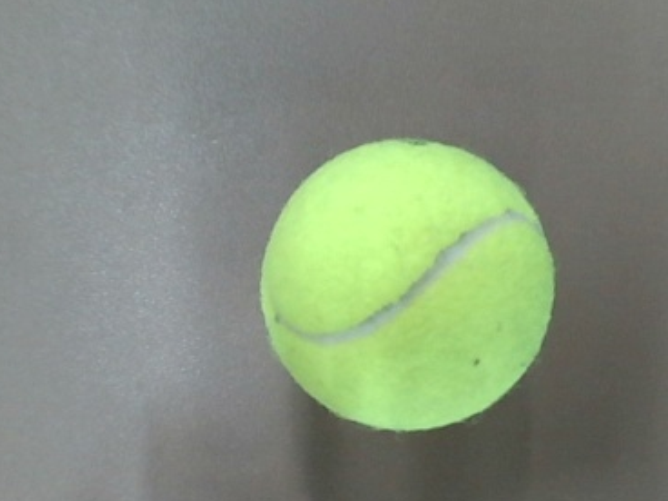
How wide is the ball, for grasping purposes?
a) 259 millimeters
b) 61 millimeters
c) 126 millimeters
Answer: b) 61 millimeters
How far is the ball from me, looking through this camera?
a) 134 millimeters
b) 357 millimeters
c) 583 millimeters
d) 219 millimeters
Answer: a) 134 millimeters
